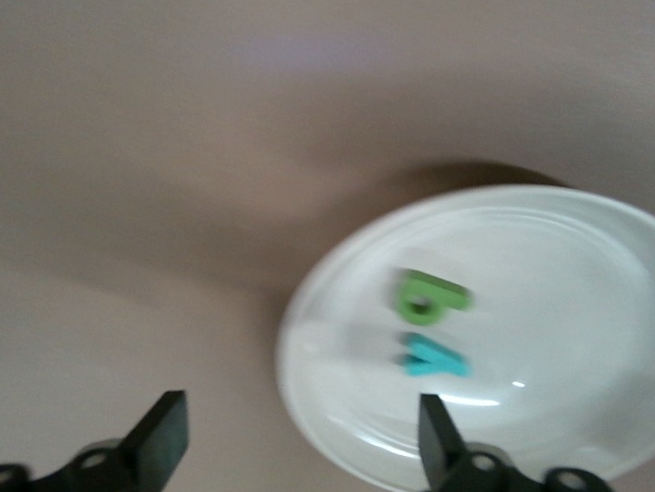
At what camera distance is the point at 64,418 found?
27.9 cm

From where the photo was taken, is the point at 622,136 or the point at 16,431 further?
the point at 16,431

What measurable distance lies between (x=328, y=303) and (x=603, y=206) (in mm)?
120

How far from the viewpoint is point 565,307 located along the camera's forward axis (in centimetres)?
19.7

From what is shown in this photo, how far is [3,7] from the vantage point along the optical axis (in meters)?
0.162

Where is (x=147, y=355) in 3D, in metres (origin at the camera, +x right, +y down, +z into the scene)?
(-0.104, 0.063, 0.244)

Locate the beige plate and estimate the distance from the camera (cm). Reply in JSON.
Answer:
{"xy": [604, 304], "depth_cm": 19.3}

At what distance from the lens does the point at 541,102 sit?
160mm

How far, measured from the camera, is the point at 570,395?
0.729 ft

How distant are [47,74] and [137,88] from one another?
0.122 ft

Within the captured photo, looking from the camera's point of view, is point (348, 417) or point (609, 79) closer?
point (609, 79)

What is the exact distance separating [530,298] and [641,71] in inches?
3.99

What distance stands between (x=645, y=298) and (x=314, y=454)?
208 mm

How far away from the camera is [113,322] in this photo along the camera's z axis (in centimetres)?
23.4

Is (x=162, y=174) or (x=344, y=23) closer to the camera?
(x=344, y=23)

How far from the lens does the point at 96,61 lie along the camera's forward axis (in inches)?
6.63

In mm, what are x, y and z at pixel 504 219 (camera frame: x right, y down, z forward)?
(74, -11, 176)

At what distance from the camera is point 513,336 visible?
0.209 m
